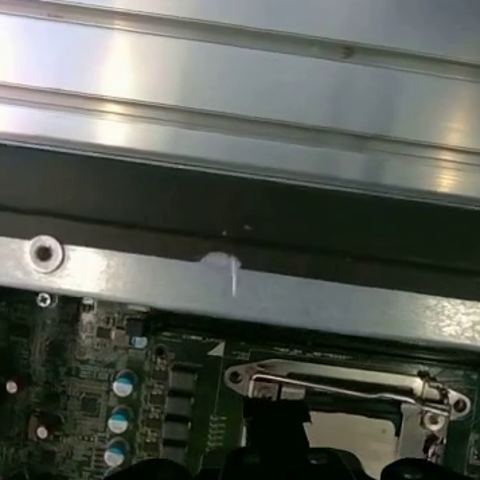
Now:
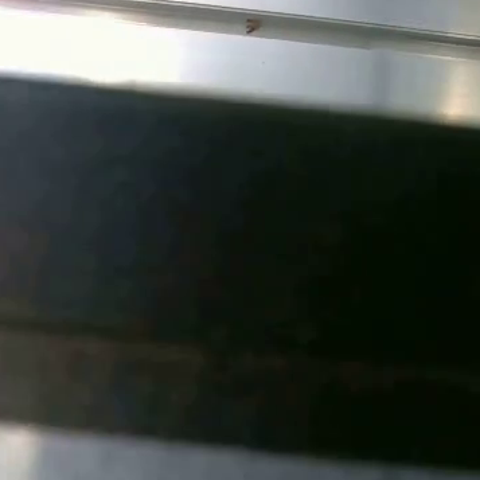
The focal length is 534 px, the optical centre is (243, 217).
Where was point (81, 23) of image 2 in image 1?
[211, 45]
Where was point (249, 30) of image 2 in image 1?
[345, 56]
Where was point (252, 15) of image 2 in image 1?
[349, 44]
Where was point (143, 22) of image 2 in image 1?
[261, 46]
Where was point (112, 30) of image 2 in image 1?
[236, 52]
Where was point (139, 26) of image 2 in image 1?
[258, 49]
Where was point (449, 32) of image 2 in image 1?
out of view
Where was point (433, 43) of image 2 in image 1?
out of view
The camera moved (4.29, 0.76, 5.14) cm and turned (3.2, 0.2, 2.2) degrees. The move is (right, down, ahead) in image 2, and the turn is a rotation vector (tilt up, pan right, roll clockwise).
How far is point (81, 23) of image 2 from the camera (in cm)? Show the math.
Same point in image 1: (211, 45)
Lens distortion: small
With the camera's turn undone = (211, 45) rotated by (-3.2, -0.2, -2.2) degrees = (204, 79)
Shift in x = 204 - 81 = 123 px
Pixels from centre = 204 - 243 = -39 px
Depth = (focal length · move right - pixels from centre · move ahead) / shift = (534 · 4.29 - (-39) · 5.14) / 123 = (2290.86 - (-200.46)) / 123 = 2491.32 / 123 = 20.3 cm
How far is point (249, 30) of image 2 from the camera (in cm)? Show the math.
Same point in image 1: (345, 56)
Lens distortion: small
With the camera's turn undone = (345, 56) rotated by (-3.2, -0.2, -2.2) degrees = (336, 84)
Shift in x = 336 - 249 = 87 px
Pixels from centre = 336 - 243 = 93 px
Depth = (focal length · move right - pixels from centre · move ahead) / shift = (534 · 4.29 - 93 · 5.14) / 87 = (2290.86 - 478.02) / 87 = 1812.84 / 87 = 20.8 cm
